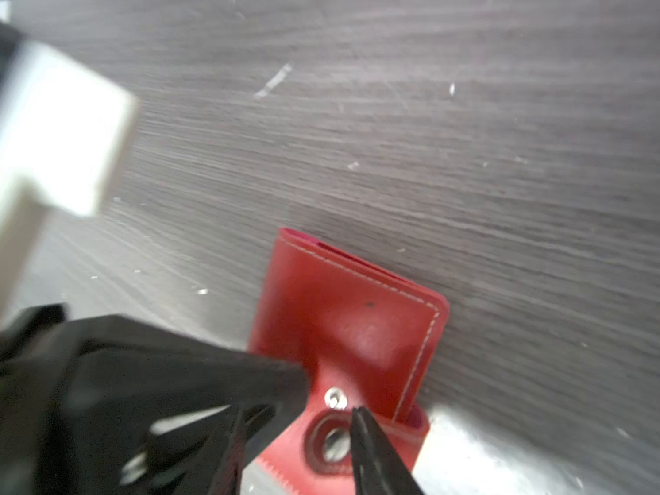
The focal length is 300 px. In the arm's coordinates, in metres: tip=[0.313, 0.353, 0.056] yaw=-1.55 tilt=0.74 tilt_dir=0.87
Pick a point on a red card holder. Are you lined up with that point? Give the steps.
Red card holder: at (344, 319)
Where the gripper would land if lowered straight down: (361, 375)
Gap right in the image ≈ 0.002 m
Gap up in the image ≈ 0.026 m
Image right, in the arm's axes = (cos(yaw), sin(yaw)) = (cos(-1.55), sin(-1.55)) = (0.021, -1.000)
Image up, in the arm's axes = (-sin(yaw), cos(yaw)) = (1.000, 0.021)
Move = gap right × image right + gap up × image up = 0.002 × (0.021, -1.000) + 0.026 × (1.000, 0.021) = (0.026, -0.001) m
Goal = tip + move = (0.313, 0.353) + (0.026, -0.001) = (0.339, 0.352) m
Length of the move = √(0.026² + (-0.001)²) = 0.026 m
Lined up (within 0.02 m)? 0.026 ≥ 0.02, so no
